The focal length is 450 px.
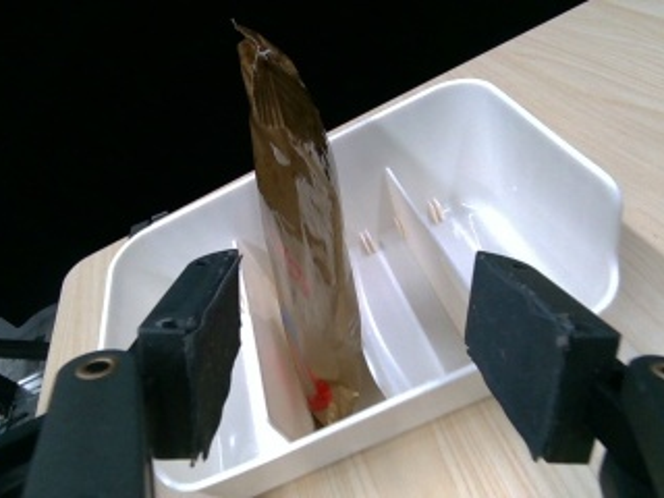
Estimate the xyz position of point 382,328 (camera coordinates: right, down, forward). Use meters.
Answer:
(0.030, 0.048, 0.276)

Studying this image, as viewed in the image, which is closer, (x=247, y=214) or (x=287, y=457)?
(x=287, y=457)

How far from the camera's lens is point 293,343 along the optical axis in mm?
213

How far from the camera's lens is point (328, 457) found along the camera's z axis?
0.22 m

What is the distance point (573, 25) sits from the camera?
0.42m

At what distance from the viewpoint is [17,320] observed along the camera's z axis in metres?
1.26

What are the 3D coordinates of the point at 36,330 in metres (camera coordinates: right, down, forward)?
(-0.889, 0.246, 1.306)

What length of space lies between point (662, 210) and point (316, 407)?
0.741ft

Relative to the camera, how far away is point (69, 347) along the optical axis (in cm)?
36.5

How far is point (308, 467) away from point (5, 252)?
3.950ft

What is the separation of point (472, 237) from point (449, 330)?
6.9cm

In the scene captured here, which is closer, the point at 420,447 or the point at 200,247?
the point at 420,447

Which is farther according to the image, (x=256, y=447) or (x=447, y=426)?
(x=256, y=447)

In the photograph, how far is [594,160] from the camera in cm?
30.7

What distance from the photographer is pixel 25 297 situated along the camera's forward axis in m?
1.21

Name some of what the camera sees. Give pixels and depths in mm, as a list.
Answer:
- pouch [297, 208]: 167 mm
- tray [534, 156]: 222 mm

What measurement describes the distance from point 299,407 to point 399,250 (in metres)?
0.12

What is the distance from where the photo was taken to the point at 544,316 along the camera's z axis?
7.7cm
